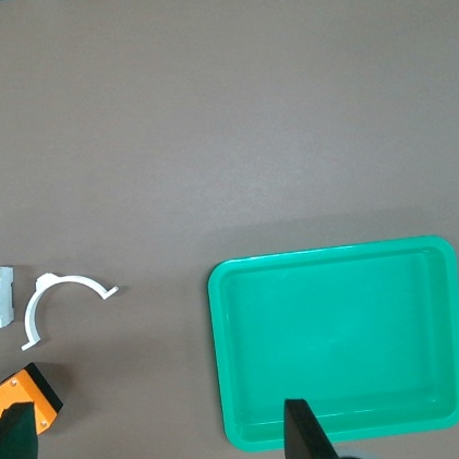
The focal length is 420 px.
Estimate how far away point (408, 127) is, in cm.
56.8
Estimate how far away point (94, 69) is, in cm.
56.1
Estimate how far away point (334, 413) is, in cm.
58.9
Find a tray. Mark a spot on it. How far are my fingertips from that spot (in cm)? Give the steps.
Where the fingertips would meet: at (160, 408), depth ~ 16.4 cm
Tray: at (346, 328), depth ~ 58.4 cm
Forward = object depth - fingertip depth = 58.4 - 16.4 = 42.0 cm
Right of the fingertips ~ 23.0 cm
Down from the fingertips ~ 4.3 cm
Distance = sqrt(forward**2 + right**2 + down**2) = sqrt(42.0**2 + 23.0**2 + 4.3**2) = 48.1 cm
